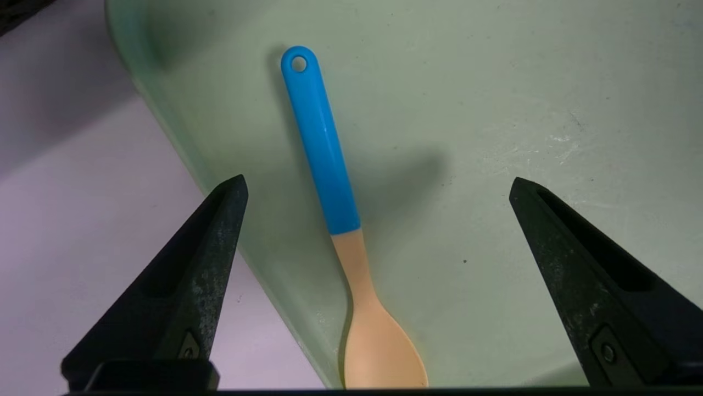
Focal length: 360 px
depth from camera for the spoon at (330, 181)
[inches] 5.7 inches
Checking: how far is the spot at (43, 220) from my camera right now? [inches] 6.7 inches
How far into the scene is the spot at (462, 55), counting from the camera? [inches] 5.8 inches
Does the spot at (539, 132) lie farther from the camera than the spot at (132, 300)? yes
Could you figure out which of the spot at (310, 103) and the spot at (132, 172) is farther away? the spot at (132, 172)
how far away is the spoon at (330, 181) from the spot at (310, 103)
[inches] 1.3 inches
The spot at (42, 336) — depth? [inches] 7.3 inches
